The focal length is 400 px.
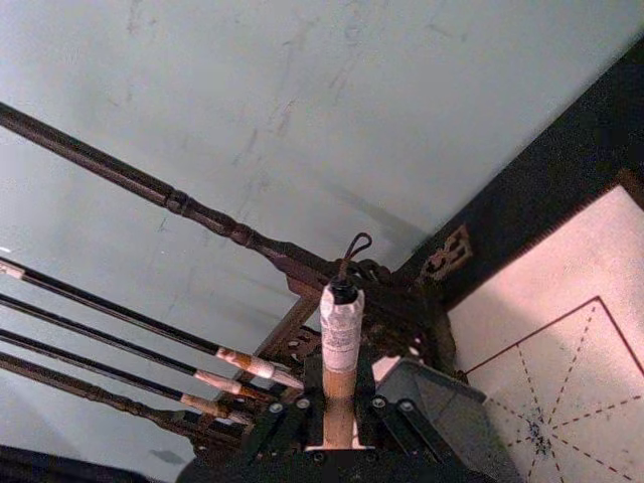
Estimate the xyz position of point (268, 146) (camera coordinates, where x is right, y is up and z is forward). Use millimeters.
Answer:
(-42, 79, 326)

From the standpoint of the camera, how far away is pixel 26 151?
34.4cm

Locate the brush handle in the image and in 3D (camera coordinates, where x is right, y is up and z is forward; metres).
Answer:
[341, 333], at (0.008, -0.032, 0.137)

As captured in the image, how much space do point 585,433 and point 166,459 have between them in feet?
2.831

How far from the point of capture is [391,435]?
13.6 centimetres

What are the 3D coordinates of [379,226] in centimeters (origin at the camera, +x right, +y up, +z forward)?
(5.7, 1.4, 37.4)

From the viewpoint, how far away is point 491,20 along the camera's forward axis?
0.255m

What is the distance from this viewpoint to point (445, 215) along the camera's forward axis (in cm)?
35.9

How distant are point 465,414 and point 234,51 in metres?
0.273

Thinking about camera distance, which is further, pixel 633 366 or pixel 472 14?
pixel 472 14

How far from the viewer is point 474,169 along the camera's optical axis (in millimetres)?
325

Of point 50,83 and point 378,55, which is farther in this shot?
point 50,83

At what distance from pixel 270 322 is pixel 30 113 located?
0.315 metres

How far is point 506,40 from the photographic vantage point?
0.261 meters

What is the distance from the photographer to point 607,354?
182 millimetres

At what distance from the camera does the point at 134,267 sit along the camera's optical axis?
0.435 meters

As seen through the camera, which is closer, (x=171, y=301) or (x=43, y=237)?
(x=43, y=237)

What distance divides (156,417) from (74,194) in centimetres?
22.7
